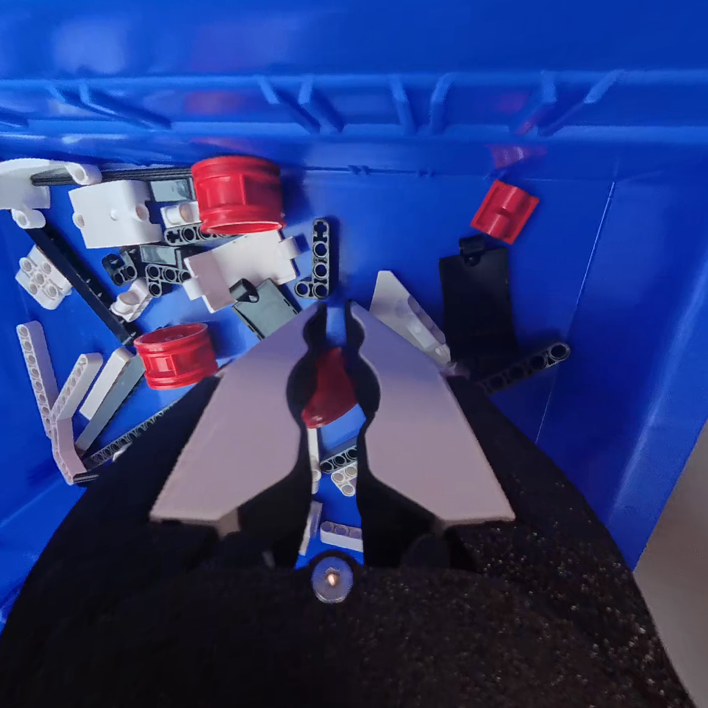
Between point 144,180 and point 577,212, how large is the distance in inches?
6.41

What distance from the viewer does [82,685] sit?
42mm

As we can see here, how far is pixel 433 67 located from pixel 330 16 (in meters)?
0.018

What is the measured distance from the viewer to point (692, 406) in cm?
9.5

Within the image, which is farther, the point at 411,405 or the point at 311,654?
the point at 411,405

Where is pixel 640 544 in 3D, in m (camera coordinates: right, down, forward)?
(0.085, 0.056, 0.113)

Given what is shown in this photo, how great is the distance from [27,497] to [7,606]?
0.208 feet

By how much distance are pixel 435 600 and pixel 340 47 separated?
3.08 inches

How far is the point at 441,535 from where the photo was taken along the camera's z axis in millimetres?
65

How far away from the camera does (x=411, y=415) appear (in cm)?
8.5

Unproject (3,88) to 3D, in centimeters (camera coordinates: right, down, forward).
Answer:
(-7.3, -5.6, 7.3)

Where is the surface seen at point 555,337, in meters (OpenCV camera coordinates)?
(0.077, -0.006, 0.142)

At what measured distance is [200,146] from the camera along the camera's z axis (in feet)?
0.352

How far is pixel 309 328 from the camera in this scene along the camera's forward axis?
122mm

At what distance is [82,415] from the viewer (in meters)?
0.209

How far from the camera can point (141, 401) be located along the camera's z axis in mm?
197

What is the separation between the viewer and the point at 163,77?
0.064 metres

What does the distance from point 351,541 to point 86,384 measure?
0.164 metres

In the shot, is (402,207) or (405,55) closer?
(405,55)

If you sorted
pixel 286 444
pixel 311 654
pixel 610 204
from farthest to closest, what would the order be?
1. pixel 610 204
2. pixel 286 444
3. pixel 311 654

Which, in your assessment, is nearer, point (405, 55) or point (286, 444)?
point (405, 55)

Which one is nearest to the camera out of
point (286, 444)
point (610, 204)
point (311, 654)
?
point (311, 654)

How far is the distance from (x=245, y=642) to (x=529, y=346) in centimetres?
13.5
